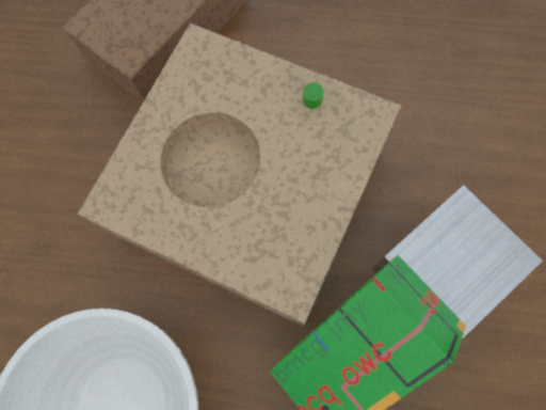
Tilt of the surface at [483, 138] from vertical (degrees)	90 degrees
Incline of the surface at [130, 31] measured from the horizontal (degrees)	0 degrees
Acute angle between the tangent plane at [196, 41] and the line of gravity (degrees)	90 degrees
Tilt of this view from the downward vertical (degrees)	16 degrees
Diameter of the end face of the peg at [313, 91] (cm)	1 cm
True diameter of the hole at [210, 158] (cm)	5 cm
